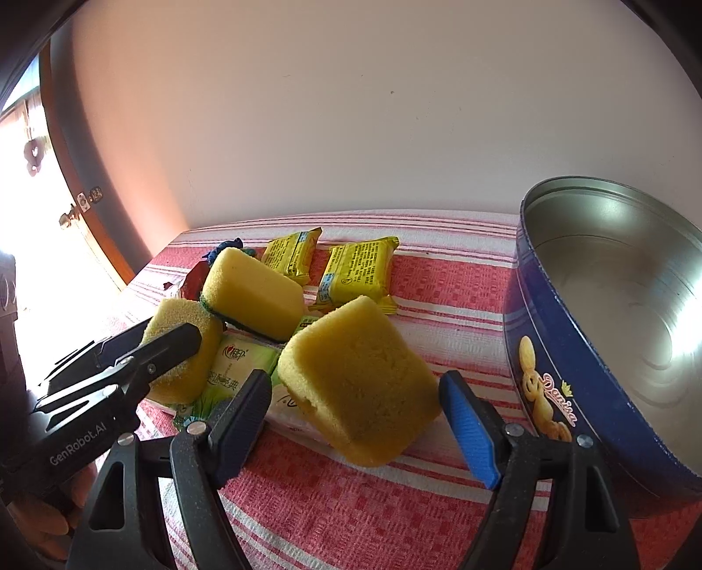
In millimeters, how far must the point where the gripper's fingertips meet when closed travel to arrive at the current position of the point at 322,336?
37

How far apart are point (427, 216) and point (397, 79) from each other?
150mm

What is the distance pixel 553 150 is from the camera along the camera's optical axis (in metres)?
0.175

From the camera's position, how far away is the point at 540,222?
147mm

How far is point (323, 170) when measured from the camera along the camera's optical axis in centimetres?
30.2

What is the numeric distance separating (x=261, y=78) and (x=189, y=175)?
0.247 meters

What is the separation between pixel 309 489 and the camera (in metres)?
0.112

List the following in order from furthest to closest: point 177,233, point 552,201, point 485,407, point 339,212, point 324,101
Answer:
point 177,233, point 339,212, point 324,101, point 552,201, point 485,407

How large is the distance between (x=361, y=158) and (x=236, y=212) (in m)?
0.248

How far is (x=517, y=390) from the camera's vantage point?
12.2 centimetres

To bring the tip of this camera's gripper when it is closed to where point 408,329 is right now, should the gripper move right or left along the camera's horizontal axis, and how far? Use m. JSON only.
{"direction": "right", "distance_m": 0.035}

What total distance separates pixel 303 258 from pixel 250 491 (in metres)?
0.185

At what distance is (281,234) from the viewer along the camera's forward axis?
0.318 meters

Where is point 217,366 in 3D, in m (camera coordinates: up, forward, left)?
(-0.040, 0.150, 0.084)

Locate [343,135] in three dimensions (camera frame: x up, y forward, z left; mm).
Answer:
(185, 259, 10)

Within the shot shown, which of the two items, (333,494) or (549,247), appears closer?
(333,494)

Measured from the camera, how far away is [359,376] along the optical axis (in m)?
0.098

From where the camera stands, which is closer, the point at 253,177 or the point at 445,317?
the point at 445,317

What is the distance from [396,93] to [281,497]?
329mm

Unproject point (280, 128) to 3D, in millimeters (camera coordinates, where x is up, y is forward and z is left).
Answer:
(214, 274, 89)

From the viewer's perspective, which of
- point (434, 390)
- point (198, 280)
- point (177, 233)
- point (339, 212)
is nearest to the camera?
point (434, 390)

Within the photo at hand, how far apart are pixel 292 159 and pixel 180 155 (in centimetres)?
24.9

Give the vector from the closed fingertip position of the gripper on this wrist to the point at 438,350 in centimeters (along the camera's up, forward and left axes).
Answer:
(0.8, 2.6, -5.1)

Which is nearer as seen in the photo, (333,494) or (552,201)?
(333,494)

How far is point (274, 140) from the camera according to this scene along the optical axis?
28.9 cm

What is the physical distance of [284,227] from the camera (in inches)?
13.09

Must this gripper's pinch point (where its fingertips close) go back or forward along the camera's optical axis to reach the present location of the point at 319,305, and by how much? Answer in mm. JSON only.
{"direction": "forward", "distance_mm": 57}
